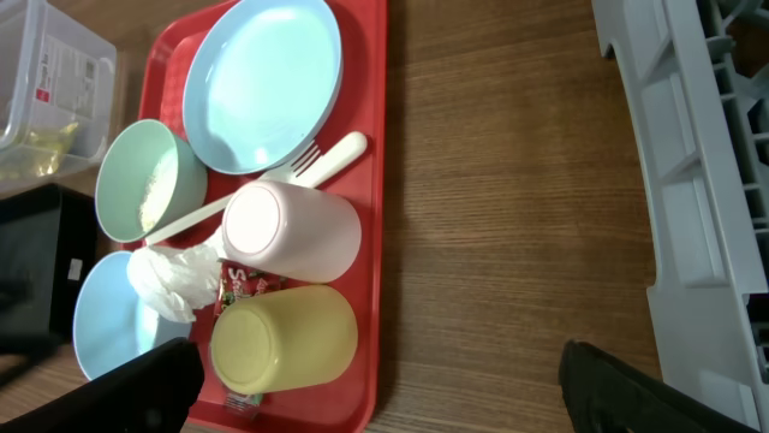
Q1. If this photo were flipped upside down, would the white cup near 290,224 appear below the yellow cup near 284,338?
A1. yes

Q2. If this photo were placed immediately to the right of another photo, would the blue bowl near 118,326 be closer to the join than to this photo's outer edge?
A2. yes

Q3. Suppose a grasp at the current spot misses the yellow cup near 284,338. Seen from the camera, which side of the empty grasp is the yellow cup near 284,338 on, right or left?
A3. left

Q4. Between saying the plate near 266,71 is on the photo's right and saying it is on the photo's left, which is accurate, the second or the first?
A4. the second

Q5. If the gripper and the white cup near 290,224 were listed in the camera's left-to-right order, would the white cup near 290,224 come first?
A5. yes

